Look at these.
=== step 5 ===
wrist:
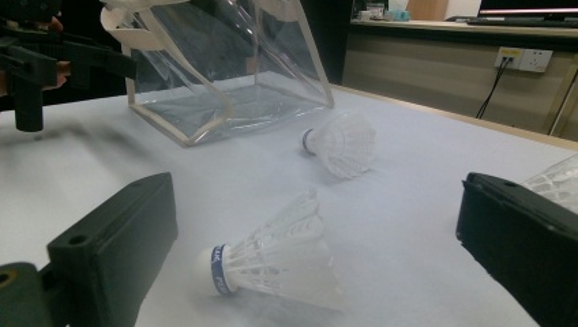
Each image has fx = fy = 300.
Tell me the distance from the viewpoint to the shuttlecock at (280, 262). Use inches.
5.5in.
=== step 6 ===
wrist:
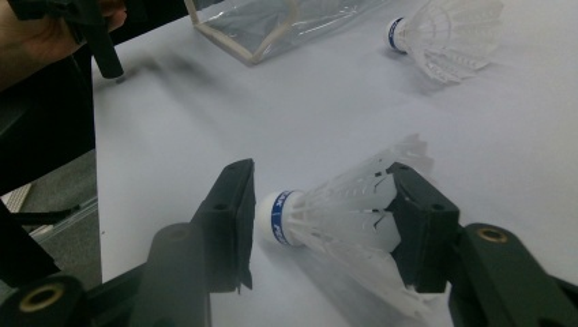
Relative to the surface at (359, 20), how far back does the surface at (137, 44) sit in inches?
5.5in.
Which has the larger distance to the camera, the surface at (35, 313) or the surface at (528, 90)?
The surface at (528, 90).
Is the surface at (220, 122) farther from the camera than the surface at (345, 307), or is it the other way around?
The surface at (220, 122).
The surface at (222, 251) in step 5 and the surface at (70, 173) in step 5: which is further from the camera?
The surface at (70, 173) in step 5.
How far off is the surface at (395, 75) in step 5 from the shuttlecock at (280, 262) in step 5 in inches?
57.1in.
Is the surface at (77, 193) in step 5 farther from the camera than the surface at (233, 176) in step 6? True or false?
True.
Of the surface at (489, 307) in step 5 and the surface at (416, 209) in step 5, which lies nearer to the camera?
The surface at (489, 307) in step 5.
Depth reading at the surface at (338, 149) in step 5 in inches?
11.1in.
